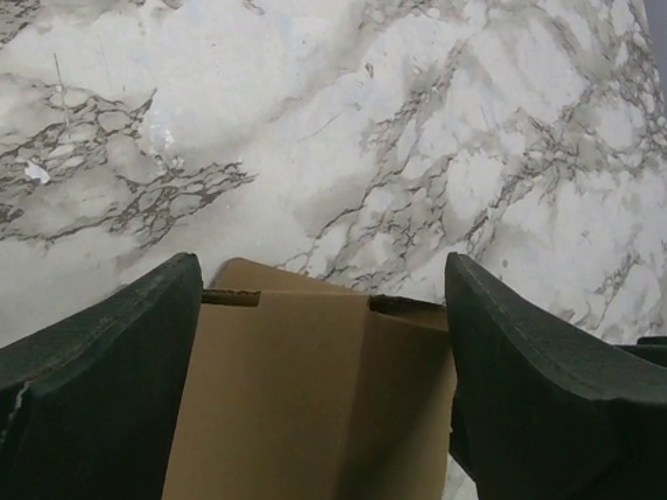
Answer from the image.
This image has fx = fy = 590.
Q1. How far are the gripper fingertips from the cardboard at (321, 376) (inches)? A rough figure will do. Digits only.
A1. 1

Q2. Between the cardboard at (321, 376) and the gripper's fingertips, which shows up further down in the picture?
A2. the cardboard at (321, 376)

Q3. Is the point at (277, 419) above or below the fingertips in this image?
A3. below

